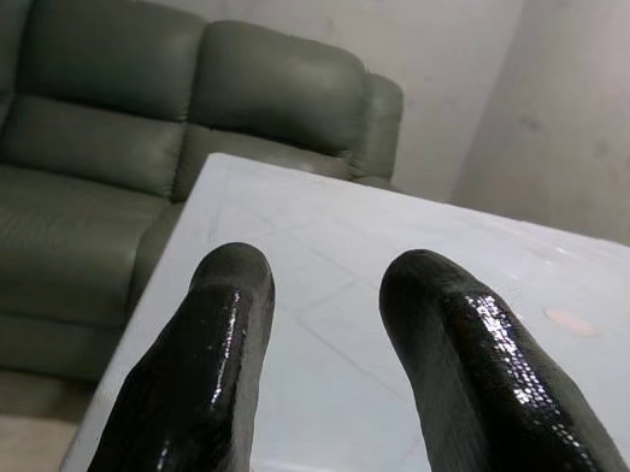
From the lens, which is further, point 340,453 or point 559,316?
point 559,316

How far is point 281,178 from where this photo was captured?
2.382 feet

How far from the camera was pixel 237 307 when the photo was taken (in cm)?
7.5

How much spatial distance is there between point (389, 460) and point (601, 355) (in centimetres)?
28.7

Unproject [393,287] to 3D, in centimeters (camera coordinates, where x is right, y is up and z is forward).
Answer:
(1.6, -1.0, 10.0)

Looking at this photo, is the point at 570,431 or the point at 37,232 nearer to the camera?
the point at 570,431

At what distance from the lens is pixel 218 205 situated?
0.545 metres

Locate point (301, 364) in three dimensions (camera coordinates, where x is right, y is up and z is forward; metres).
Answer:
(-0.008, -0.077, 0.295)

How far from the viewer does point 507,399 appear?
6.1cm

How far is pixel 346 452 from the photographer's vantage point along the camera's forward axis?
236 mm

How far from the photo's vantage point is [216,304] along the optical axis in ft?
0.244

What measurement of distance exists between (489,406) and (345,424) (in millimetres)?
207

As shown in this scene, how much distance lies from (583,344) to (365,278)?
0.653 ft

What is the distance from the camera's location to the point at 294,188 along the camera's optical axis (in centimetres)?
70.1

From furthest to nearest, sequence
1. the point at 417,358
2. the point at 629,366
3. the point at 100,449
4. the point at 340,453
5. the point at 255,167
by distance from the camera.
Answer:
the point at 255,167 > the point at 629,366 > the point at 340,453 > the point at 417,358 > the point at 100,449

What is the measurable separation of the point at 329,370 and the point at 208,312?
0.237 meters

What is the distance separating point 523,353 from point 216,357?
0.041 m

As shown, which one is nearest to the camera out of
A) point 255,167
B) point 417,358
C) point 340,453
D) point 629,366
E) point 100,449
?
point 100,449

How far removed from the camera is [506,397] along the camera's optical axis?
0.061 metres

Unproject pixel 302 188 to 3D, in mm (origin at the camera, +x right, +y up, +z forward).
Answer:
(-18, 69, 713)

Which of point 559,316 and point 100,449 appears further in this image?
point 559,316

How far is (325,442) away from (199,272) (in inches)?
6.99

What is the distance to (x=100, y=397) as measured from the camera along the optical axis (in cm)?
22.0
